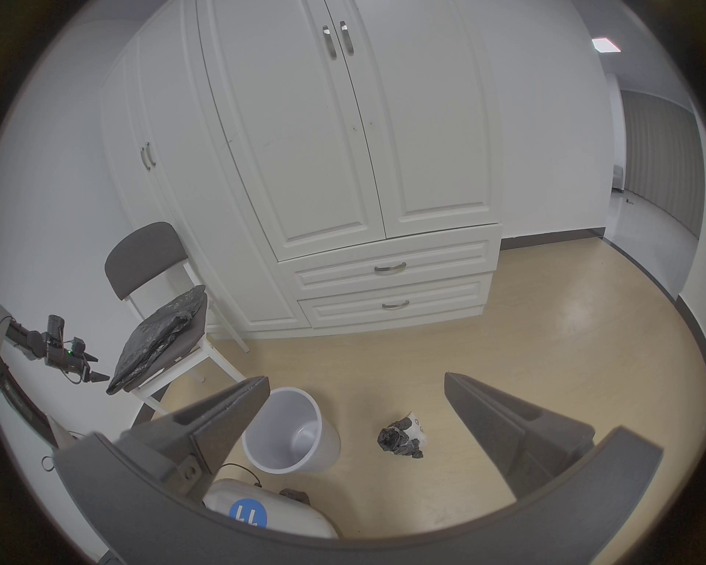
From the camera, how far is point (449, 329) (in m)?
0.777

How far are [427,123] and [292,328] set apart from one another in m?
0.968

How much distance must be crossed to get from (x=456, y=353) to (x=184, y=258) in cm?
118.7

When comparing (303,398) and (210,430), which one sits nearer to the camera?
(210,430)

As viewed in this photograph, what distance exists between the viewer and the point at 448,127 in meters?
0.387

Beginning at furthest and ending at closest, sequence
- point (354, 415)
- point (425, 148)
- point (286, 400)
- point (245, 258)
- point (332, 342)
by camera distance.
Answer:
point (332, 342) > point (245, 258) > point (354, 415) > point (286, 400) > point (425, 148)

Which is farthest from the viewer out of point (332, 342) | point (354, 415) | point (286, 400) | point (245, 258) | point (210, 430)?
point (332, 342)

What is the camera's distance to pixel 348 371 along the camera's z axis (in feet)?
2.427

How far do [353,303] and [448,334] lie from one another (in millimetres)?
433

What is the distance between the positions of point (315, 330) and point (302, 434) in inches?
18.44

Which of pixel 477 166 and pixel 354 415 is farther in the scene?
pixel 354 415

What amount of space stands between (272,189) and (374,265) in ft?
1.360

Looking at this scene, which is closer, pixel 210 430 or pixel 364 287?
pixel 210 430

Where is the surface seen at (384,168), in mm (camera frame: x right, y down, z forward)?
(87, -317, 476)

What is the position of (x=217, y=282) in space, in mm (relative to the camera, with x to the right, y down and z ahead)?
(-628, -2, 770)

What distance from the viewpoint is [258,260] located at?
684 mm

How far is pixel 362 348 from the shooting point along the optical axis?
818mm

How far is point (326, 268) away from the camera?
0.675 metres

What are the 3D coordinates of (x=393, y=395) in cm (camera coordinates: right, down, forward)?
(14.8, 40.2, 61.1)

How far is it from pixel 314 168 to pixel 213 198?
1.260 ft

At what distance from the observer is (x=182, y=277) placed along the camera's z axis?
76.3cm

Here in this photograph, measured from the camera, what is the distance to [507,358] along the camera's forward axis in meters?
0.578

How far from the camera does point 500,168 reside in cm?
42.3
